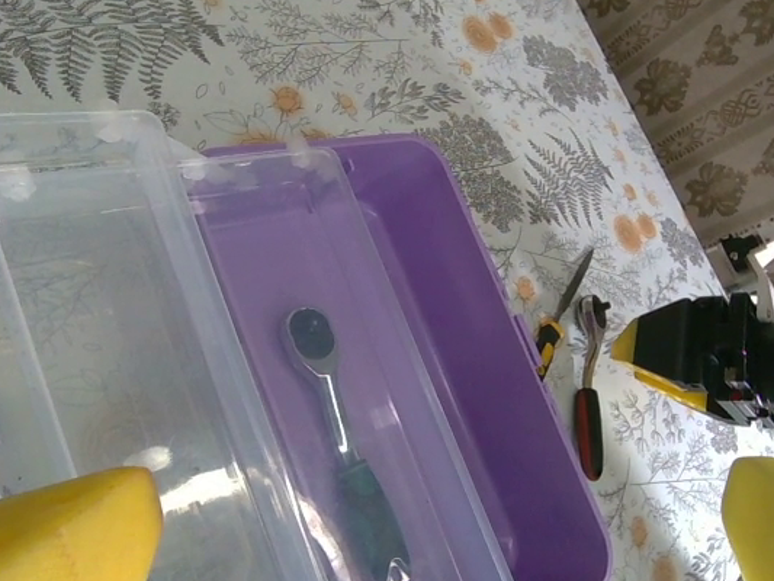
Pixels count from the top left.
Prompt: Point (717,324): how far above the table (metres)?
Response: 0.114 m.

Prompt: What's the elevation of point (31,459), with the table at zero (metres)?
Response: 0.000 m.

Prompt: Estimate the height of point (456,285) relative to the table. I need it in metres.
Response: 0.044 m.

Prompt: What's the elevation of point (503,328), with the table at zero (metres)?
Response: 0.065 m.

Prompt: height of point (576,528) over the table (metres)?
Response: 0.059 m.

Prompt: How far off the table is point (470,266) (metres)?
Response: 0.061 m.

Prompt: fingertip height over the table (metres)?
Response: 0.210 m.

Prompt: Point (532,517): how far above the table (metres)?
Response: 0.030 m.

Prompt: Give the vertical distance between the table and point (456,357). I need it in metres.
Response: 0.018 m.

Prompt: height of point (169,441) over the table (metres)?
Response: 0.000 m.

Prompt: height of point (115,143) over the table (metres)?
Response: 0.122 m.

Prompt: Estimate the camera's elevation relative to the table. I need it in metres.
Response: 0.290 m.

